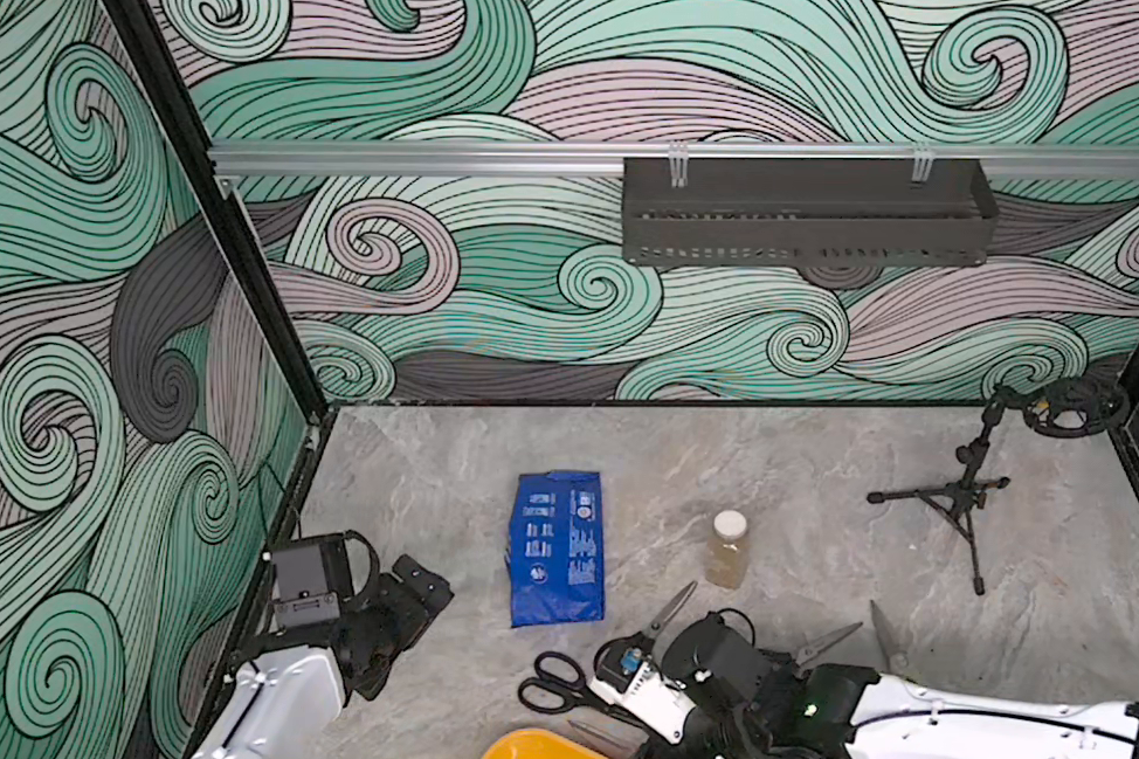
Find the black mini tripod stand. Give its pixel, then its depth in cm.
(1081, 408), 84.3 cm
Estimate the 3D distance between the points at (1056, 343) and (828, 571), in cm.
49.2
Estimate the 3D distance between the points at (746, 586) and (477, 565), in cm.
33.7
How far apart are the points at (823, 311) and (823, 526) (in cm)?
29.9
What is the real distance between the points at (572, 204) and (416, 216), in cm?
19.6
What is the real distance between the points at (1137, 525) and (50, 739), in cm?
121.7
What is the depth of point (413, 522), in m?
1.102
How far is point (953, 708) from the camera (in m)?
0.547
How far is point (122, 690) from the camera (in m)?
0.853
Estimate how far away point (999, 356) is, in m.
1.224
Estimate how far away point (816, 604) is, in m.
1.030
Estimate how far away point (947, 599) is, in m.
1.025
